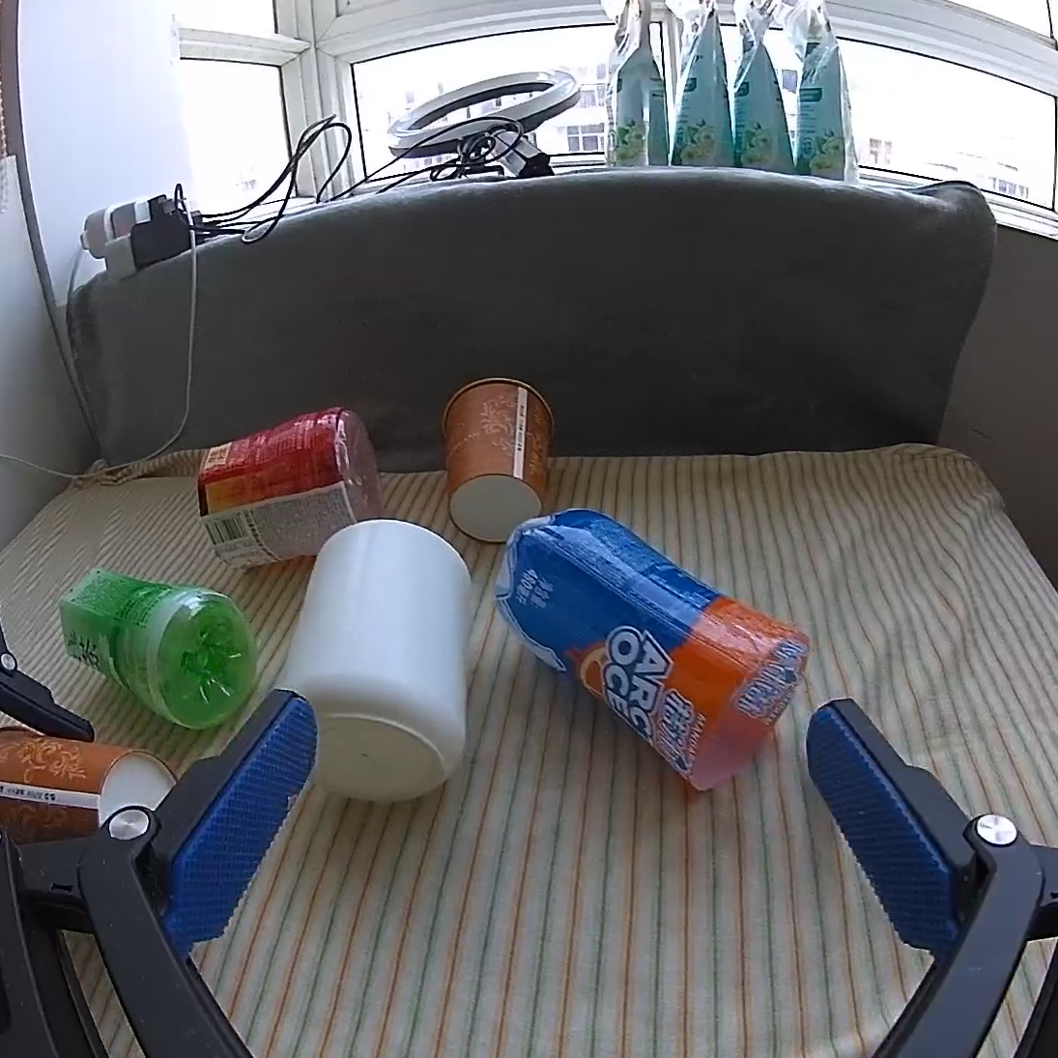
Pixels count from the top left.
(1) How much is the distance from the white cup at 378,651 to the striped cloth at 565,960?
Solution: Approximately 11.9 cm.
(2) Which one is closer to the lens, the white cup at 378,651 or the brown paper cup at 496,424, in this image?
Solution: The white cup.
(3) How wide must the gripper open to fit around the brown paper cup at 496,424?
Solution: Approximately 5.7 cm.
